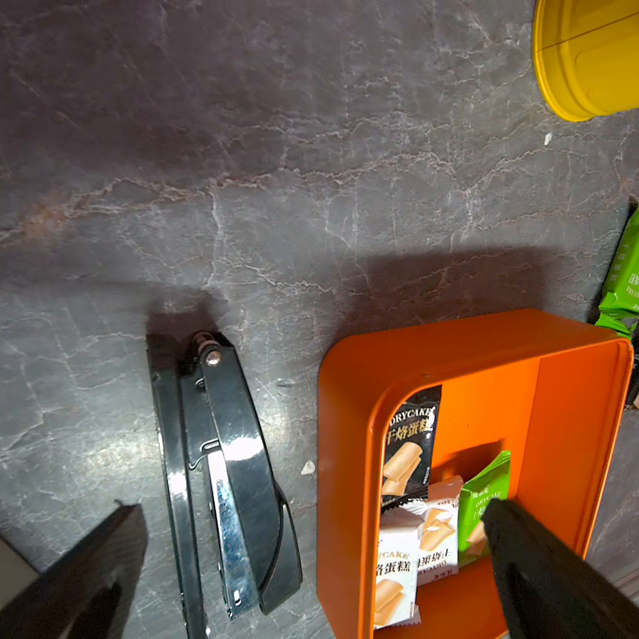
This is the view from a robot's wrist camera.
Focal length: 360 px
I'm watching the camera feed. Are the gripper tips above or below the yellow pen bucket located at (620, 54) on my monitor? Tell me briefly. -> The gripper tips appear below the yellow pen bucket located at (620, 54) in the camera image.
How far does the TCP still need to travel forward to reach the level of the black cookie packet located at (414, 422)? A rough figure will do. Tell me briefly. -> Something like 83 millimetres.
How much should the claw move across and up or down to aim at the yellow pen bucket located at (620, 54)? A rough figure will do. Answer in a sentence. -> Jog 147 millimetres right and 116 millimetres up.
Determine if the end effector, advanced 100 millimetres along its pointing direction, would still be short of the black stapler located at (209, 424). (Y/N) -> N
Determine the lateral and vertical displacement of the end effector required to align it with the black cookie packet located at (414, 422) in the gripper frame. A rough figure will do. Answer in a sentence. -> The gripper should go 52 millimetres right and 44 millimetres down.
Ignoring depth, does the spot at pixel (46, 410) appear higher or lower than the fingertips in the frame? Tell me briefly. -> The spot at pixel (46, 410) is higher in the frame.
